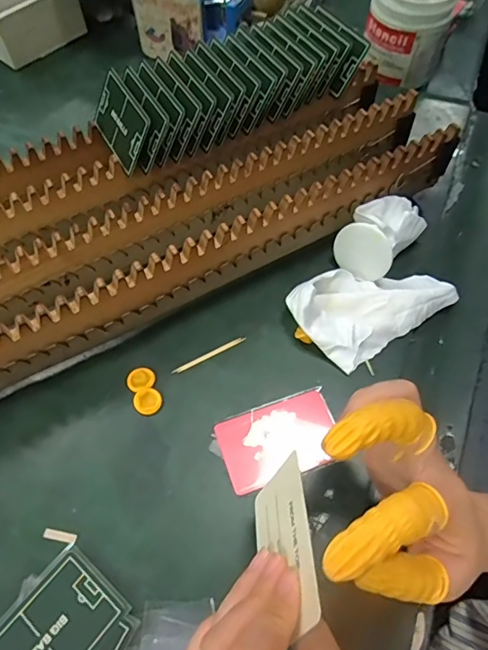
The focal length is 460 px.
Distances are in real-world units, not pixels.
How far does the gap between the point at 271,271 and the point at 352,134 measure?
14.3 centimetres

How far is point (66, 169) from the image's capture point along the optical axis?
1.323ft

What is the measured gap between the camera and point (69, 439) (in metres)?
0.34

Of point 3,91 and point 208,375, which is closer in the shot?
point 208,375

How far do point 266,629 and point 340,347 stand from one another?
0.22 m

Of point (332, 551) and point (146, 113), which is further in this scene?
point (146, 113)

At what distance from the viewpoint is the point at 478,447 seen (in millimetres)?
1091

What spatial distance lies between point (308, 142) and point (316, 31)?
4.38 inches

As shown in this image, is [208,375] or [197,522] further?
[208,375]

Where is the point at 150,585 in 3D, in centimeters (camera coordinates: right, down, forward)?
(-6.0, 16.7, 29.3)

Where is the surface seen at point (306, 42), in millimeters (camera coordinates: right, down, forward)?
(56, -252, 410)

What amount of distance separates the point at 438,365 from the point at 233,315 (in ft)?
0.58

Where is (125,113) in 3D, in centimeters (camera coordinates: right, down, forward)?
(-9.7, -17.3, 37.5)

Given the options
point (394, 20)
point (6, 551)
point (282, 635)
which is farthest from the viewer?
point (394, 20)

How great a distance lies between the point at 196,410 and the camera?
353 mm

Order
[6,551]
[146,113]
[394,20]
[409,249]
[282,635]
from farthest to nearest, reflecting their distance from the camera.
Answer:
[394,20] → [409,249] → [146,113] → [6,551] → [282,635]

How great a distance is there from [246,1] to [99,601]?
0.57m

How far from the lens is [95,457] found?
0.33m

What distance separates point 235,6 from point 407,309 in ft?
1.23

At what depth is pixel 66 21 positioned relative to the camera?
56.8 centimetres

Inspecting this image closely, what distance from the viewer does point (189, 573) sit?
0.978 feet

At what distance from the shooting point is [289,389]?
0.36m

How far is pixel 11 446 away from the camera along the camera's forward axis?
1.105ft
